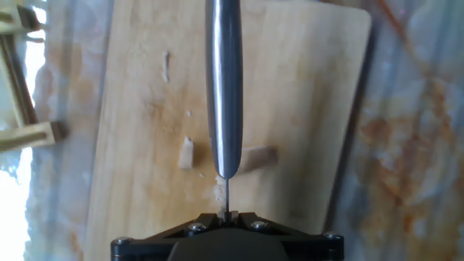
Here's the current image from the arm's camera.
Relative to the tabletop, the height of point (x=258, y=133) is 1.8 cm.
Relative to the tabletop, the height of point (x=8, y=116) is 0.0 cm.
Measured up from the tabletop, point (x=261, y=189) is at 1.7 cm.
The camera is 33.0 cm above the tabletop.
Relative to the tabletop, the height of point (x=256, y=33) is 1.8 cm.
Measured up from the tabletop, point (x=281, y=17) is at 1.8 cm.
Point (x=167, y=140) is 1.7 cm above the tabletop.
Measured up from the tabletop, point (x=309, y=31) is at 1.9 cm.
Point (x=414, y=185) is 0.0 cm above the tabletop.
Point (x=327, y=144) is 1.9 cm above the tabletop.
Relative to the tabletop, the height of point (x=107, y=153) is 1.6 cm.
